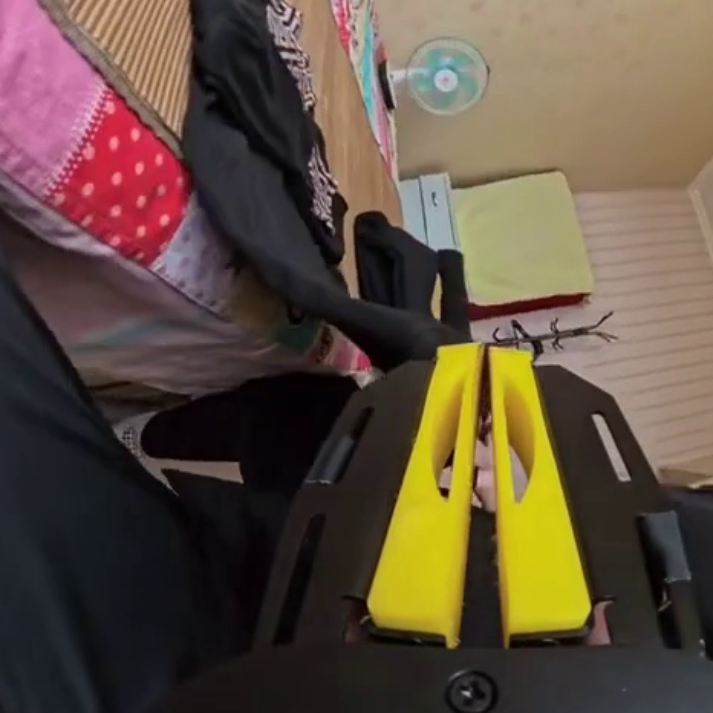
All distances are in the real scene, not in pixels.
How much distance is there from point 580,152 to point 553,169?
0.26m

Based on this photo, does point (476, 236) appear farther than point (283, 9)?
Yes

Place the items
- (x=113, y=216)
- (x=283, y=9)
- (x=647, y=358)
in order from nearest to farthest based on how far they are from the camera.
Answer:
1. (x=113, y=216)
2. (x=283, y=9)
3. (x=647, y=358)

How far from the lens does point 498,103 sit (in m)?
2.26

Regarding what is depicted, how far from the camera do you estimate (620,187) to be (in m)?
3.05

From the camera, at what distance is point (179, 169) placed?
32.9 centimetres

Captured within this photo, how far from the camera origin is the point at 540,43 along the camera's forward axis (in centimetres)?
180.1

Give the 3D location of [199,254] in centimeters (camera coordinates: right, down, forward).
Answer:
(-14.6, -9.0, 38.7)

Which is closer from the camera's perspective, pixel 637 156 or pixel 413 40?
pixel 413 40

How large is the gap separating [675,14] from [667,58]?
0.35 metres

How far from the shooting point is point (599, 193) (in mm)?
3124

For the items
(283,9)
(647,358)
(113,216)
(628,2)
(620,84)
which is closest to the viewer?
(113,216)

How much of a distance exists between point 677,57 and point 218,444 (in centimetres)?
295.7

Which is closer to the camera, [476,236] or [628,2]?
[628,2]

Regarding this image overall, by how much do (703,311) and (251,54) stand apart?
12.548 ft

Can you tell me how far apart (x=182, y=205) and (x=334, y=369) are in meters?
0.51

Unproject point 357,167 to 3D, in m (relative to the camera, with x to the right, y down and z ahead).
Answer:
(-0.018, -0.512, 1.139)

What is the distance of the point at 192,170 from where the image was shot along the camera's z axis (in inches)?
13.09

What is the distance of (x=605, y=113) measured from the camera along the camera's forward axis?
2.27 meters

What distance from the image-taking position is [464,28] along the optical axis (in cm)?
175.9

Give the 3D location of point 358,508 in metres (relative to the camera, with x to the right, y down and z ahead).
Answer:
(0.000, 0.028, 0.080)

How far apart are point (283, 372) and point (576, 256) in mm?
2723

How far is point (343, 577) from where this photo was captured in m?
0.07
